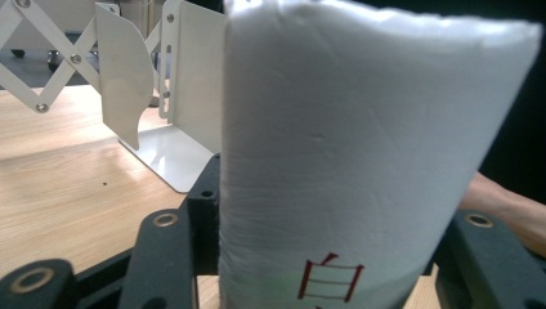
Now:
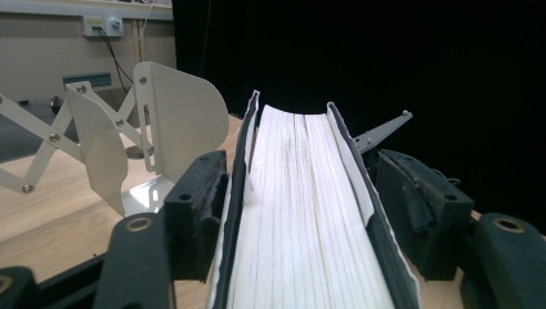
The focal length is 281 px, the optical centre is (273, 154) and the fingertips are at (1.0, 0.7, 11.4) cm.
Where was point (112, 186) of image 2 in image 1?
[128, 123]
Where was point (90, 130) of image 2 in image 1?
[111, 60]
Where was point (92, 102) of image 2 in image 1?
[125, 21]
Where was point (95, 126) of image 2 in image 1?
[117, 56]
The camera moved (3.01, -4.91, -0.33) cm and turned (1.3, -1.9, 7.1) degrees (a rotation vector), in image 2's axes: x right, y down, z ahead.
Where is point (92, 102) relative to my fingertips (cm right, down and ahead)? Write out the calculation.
Match in image 1: (125, 21)
Lens distortion: small
Corrected for the turn = (125, 21) rotated by (-1.3, 1.9, -7.1) degrees = (124, 49)
Shift in y = 49 − 102 = -53 px
Pixels from centre = 49 − 154 = -105 px
Depth = (focal length × move down − pixels from centre × move ahead) ÷ shift = (281 × (-4.91) − (-105) × (-0.33)) ÷ (-53) = (-1379.71 − 34.65) ÷ (-53) = -1414.36 ÷ (-53) = 26.7 cm
Right of the camera ≈ -17.5 cm
Down from the camera ≈ -5.0 cm
From the fingertips = (right, down, depth) − fingertips = (-17.5, -5.0, 26.7) − (1.0, 0.7, 11.4) = (-18.5, -5.7, 15.3) cm
Between the fingers? no
